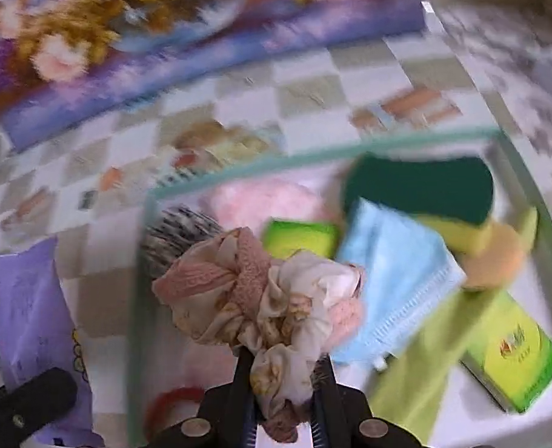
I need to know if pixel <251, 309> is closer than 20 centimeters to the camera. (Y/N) Y
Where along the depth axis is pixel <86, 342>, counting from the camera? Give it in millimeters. 269 millimeters
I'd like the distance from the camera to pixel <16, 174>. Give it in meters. 0.442 meters
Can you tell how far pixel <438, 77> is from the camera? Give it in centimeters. 32.9 centimeters
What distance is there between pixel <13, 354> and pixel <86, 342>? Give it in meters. 0.161 meters
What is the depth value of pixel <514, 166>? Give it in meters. 0.240 meters
